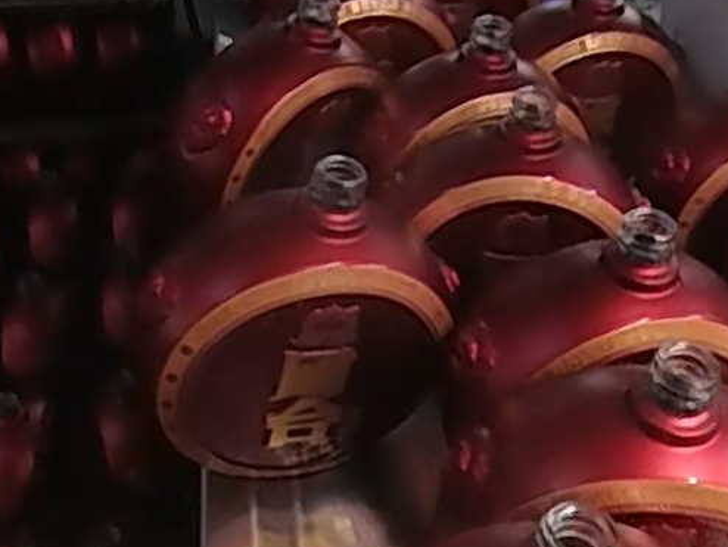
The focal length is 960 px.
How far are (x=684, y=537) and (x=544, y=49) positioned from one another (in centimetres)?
34.5

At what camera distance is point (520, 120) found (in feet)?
1.49

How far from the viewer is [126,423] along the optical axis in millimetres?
850

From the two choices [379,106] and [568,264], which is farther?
[379,106]

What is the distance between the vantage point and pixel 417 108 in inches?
20.45

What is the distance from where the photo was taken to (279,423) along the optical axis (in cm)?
42.4

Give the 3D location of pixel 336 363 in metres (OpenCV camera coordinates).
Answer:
(-0.011, 0.038, 0.410)

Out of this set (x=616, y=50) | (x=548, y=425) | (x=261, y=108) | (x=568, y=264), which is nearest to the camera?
(x=548, y=425)

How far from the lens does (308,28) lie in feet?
1.67

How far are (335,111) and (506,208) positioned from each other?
0.13 metres

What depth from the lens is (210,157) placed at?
0.50 m

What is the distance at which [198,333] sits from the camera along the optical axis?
38.1 centimetres

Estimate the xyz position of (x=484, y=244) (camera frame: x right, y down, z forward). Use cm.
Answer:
(5.8, -1.4, 46.0)

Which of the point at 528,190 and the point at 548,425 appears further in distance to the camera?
the point at 528,190

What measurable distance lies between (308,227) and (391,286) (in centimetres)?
4.1

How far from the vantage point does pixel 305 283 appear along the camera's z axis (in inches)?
14.75

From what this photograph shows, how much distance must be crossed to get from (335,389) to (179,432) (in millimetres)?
69

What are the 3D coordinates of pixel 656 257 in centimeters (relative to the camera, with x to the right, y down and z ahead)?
(11.3, -0.6, 37.0)

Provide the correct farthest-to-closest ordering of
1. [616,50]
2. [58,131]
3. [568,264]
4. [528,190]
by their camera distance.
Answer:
[58,131] → [616,50] → [528,190] → [568,264]

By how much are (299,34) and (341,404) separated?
0.670 feet

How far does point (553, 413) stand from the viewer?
350 millimetres

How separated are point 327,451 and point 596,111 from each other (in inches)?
11.08
